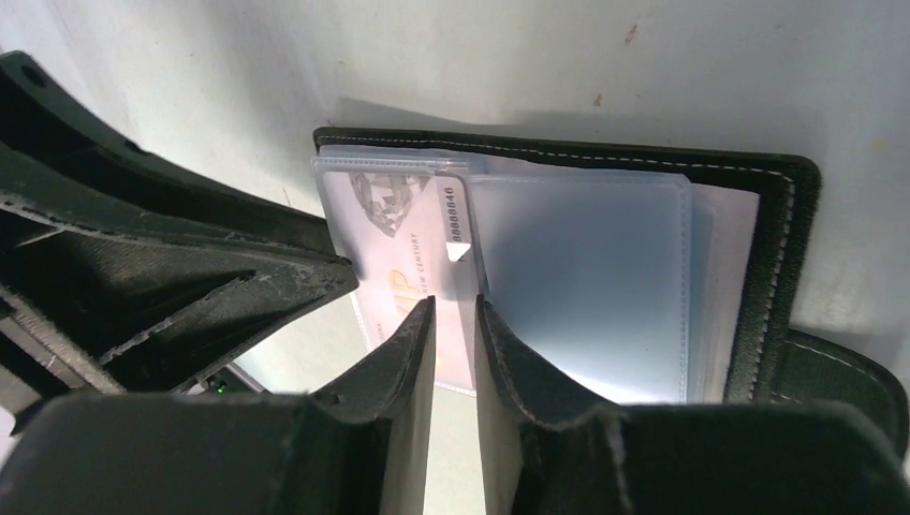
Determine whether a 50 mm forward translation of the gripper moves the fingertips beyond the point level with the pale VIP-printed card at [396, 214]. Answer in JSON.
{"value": true}

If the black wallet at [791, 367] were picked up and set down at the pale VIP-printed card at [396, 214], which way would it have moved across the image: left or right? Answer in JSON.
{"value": "left"}

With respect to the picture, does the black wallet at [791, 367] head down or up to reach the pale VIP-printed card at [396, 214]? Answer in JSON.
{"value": "up"}

